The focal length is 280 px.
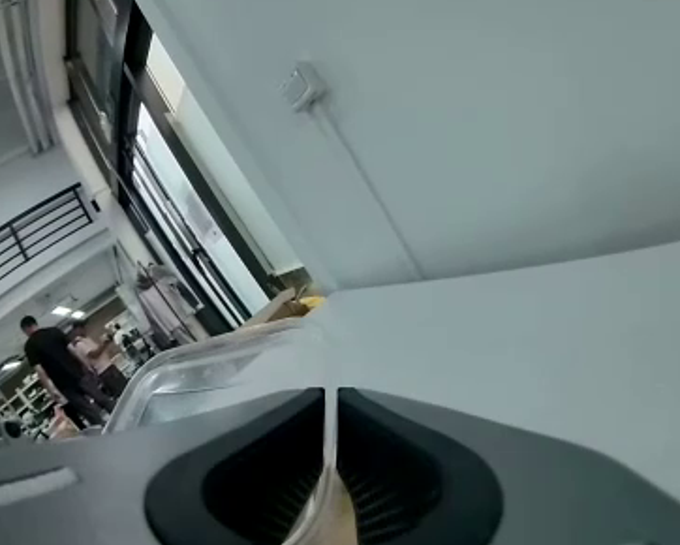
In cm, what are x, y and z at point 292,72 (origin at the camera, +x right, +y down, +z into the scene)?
(-10.2, -44.0, 52.6)

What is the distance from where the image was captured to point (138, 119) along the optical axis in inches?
75.44

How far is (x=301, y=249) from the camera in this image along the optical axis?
911 mm

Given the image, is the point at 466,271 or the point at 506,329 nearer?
the point at 506,329

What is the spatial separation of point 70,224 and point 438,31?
6.04 metres

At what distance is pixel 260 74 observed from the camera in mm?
604

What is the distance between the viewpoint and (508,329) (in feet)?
1.17

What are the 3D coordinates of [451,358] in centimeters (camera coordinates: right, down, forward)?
(15.9, 12.3, 38.4)

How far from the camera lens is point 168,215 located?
8.229 ft

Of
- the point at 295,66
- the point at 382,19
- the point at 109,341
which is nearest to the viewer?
the point at 382,19

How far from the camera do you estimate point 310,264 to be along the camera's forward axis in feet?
3.05

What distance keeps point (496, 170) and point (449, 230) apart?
162mm

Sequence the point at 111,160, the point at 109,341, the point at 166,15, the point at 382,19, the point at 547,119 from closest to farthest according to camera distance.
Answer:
the point at 547,119
the point at 382,19
the point at 166,15
the point at 111,160
the point at 109,341

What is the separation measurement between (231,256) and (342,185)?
1729mm

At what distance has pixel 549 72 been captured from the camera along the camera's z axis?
0.31 m

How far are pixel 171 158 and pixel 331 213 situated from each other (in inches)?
73.21

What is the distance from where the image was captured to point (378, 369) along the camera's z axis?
0.46 metres

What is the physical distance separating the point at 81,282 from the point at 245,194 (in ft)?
15.75

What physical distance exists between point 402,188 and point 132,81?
2260 mm

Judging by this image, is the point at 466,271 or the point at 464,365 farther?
the point at 466,271

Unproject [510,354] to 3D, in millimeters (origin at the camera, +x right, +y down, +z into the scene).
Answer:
(214, 105, 323)

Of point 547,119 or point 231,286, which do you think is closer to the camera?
point 547,119

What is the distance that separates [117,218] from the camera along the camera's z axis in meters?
3.61
